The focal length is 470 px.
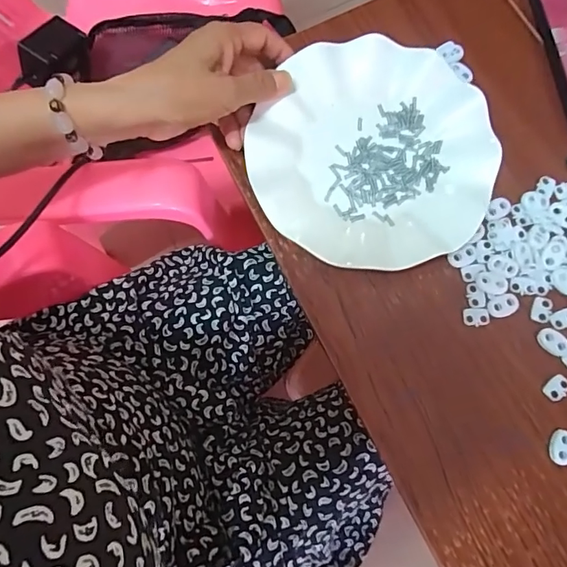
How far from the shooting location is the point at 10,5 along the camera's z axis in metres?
0.598

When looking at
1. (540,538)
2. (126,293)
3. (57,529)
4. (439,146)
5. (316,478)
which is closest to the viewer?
(57,529)

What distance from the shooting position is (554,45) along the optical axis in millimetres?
388

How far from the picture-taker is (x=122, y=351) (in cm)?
44.9

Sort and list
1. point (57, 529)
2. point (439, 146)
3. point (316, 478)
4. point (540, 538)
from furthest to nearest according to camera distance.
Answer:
point (316, 478) → point (439, 146) → point (540, 538) → point (57, 529)

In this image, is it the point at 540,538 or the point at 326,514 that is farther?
the point at 326,514

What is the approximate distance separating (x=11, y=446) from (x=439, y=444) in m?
0.259

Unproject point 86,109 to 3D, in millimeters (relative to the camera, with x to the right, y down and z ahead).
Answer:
(-129, -114, 307)

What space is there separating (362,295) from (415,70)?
7.42 inches

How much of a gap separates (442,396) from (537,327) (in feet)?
0.289

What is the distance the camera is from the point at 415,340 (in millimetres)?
345

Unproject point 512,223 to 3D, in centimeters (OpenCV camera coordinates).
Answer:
(17.5, -4.6, 35.7)

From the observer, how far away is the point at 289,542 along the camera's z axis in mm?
411

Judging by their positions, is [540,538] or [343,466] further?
[343,466]

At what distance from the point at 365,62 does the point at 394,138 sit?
0.067m

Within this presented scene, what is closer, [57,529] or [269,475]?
[57,529]

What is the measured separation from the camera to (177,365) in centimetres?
45.3

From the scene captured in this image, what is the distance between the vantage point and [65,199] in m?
0.414

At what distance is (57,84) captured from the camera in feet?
0.997

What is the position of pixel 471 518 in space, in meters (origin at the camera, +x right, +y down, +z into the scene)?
(0.127, 0.158, 0.323)

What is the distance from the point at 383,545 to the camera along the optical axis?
84.9 cm

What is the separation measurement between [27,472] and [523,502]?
0.305m

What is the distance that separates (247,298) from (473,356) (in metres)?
0.211
